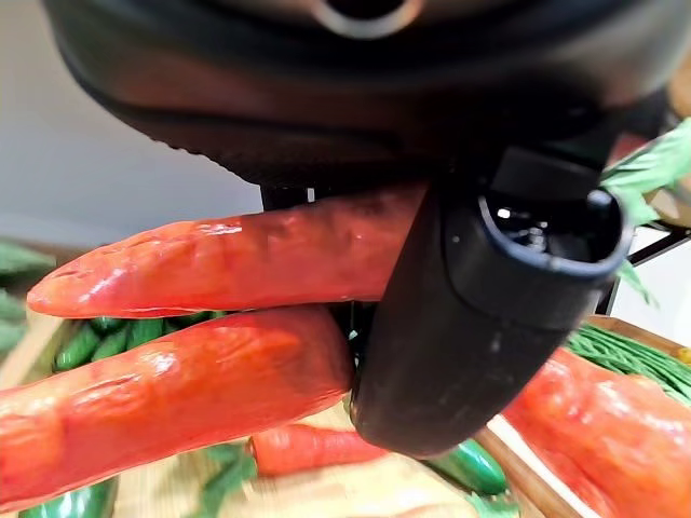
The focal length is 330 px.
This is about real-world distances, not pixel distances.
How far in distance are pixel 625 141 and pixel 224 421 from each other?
92mm

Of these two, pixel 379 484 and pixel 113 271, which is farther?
pixel 379 484

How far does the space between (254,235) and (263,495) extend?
238 millimetres

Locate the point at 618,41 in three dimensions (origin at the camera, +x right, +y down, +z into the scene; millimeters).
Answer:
(32, -29, 41)

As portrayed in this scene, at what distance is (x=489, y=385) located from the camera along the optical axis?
0.214 ft

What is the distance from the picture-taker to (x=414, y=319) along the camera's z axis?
0.063 m

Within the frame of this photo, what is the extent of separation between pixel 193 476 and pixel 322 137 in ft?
0.898

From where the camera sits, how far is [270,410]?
2.84 inches

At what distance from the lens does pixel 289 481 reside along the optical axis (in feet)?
0.814

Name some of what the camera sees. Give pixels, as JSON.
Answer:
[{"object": "carrot", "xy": [215, 266]}]

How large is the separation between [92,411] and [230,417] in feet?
0.087

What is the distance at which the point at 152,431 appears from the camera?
0.067 meters

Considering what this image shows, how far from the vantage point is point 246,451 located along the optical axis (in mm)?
256

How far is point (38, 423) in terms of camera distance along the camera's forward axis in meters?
0.062

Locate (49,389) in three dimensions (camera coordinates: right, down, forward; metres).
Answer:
(-0.065, 0.024, 0.066)

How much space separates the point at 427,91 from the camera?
0.156 feet

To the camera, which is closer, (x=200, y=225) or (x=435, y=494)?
(x=200, y=225)
